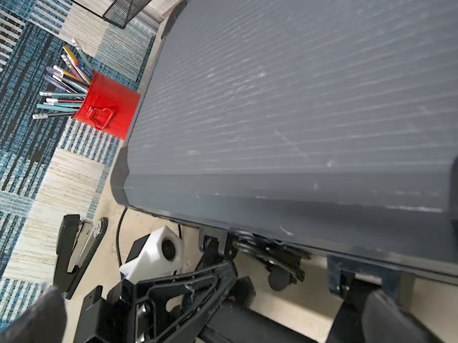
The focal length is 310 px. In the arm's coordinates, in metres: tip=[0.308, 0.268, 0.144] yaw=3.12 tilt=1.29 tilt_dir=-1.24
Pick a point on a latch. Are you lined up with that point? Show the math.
Latch: pixel (277, 268)
Going straight down, the gripper lands at: (279, 324)
Gap right in the picture ≈ -0.057 m
Gap up in the picture ≈ 0.045 m
Picture right, in the arm's axes = (cos(yaw), sin(yaw)) = (cos(3.12), sin(3.12)) = (-1.000, 0.022)
Picture up, in the arm's axes = (-sin(yaw), cos(yaw)) = (-0.022, -1.000)
Move = gap right * picture right + gap up * picture up = -0.057 * (-1.000, 0.022) + 0.045 * (-0.022, -1.000) = (0.056, -0.046) m
Target = tip + move = (0.308, 0.268) + (0.056, -0.046) = (0.364, 0.222) m
Distance to move = sqrt(0.056^2 + (-0.046)^2) = 0.072 m
Lined up (within 0.02 m)? 0.072 >= 0.02, so no
